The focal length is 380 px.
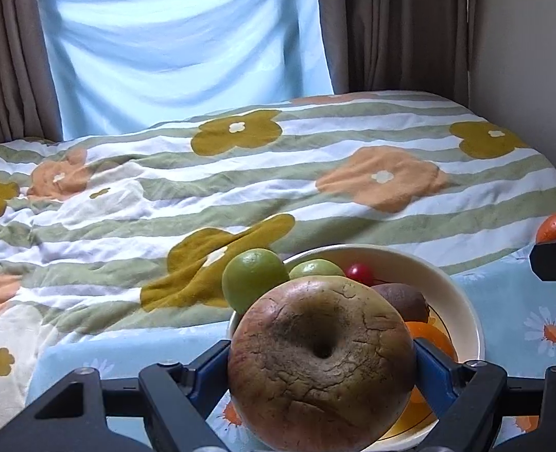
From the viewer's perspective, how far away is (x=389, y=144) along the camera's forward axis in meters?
0.971

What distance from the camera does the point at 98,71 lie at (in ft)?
4.505

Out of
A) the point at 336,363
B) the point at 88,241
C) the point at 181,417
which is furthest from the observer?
the point at 88,241

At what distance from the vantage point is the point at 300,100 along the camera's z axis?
1.289m

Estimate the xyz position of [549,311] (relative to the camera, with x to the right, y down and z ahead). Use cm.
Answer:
(26.3, 8.0, 29.9)

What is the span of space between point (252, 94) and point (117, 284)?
1.075 meters

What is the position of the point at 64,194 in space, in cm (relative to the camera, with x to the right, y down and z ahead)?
(-64.2, -10.4, 102.0)

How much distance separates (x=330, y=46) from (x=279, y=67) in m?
0.241

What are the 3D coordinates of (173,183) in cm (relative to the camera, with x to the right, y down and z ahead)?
(-26.3, -11.0, 94.2)

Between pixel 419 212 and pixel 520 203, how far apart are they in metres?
0.225

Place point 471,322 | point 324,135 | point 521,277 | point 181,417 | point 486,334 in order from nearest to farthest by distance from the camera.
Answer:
point 181,417 → point 471,322 → point 486,334 → point 521,277 → point 324,135

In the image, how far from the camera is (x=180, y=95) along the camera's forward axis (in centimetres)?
148.2

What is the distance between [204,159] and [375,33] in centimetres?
83.4

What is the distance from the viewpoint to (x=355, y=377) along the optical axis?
0.107 meters

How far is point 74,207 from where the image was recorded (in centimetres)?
93.9

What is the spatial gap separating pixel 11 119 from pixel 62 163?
437 mm

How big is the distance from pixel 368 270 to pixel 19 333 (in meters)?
0.672

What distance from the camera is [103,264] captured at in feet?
2.472

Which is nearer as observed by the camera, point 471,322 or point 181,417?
point 181,417

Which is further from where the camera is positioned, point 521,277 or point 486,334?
point 521,277

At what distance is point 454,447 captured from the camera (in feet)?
0.187

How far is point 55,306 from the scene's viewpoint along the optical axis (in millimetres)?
671

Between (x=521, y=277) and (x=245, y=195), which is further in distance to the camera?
(x=245, y=195)
